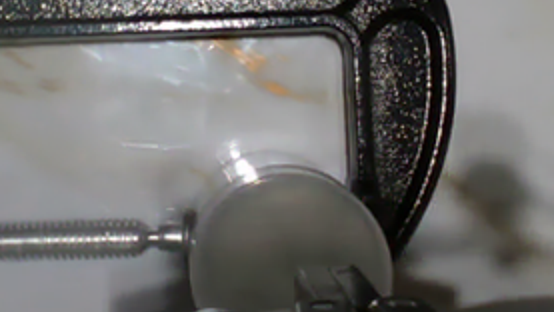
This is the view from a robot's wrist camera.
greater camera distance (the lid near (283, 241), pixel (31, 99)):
pixel (31, 99)
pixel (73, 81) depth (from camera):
0.362 meters
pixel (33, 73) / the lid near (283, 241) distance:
0.132 meters
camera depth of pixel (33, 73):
0.359 meters
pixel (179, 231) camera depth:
0.360 meters
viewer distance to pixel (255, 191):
0.298 meters
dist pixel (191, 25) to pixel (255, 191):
0.088 meters
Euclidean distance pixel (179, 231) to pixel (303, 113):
0.070 meters
